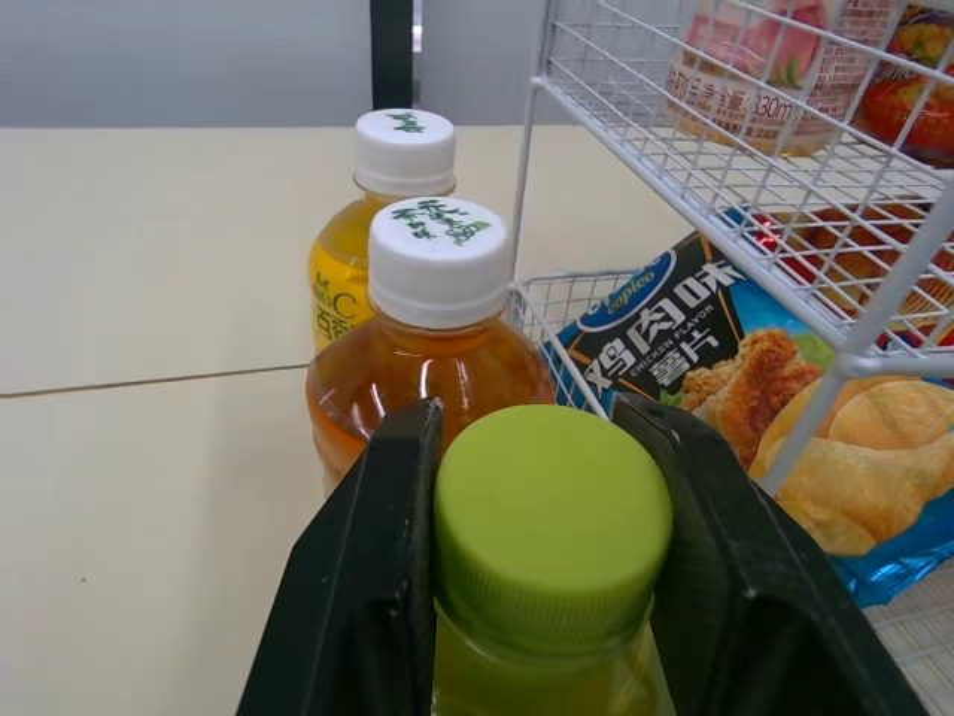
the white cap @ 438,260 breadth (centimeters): 3
